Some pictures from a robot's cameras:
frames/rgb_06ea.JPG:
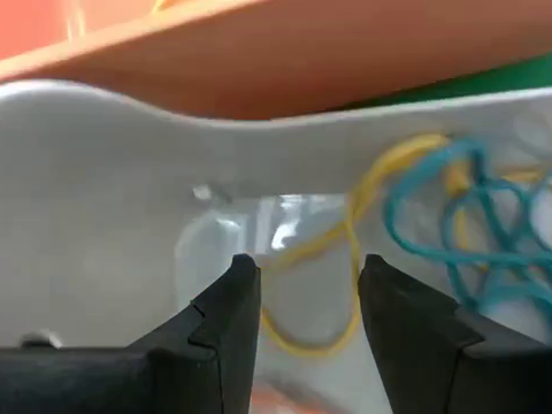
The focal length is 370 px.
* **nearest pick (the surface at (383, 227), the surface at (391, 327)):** The surface at (391, 327)
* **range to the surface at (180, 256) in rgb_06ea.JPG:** 0.12 m
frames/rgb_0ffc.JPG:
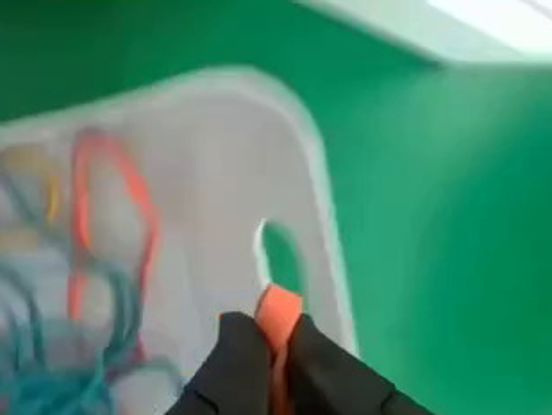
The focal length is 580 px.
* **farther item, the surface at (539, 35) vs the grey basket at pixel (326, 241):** The grey basket at pixel (326, 241)
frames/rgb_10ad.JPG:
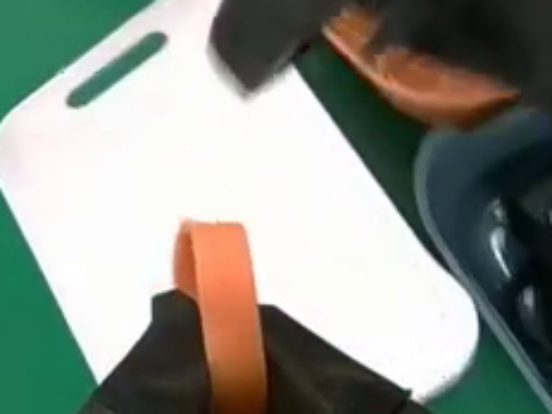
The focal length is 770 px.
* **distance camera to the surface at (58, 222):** 0.37 m
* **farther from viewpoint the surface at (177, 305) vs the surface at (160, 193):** The surface at (160, 193)
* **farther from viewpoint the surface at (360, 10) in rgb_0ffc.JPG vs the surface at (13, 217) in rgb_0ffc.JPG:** The surface at (360, 10) in rgb_0ffc.JPG
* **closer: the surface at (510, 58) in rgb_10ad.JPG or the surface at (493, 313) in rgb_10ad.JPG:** The surface at (510, 58) in rgb_10ad.JPG
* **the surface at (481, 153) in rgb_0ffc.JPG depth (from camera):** 0.28 m
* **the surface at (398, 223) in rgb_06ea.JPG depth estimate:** 0.11 m
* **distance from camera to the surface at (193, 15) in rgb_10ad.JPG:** 0.35 m
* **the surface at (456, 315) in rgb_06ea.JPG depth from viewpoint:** 0.07 m
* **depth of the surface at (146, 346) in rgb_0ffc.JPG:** 0.20 m
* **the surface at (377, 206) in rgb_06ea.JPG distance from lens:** 0.12 m
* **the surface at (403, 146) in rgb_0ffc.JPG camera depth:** 0.25 m
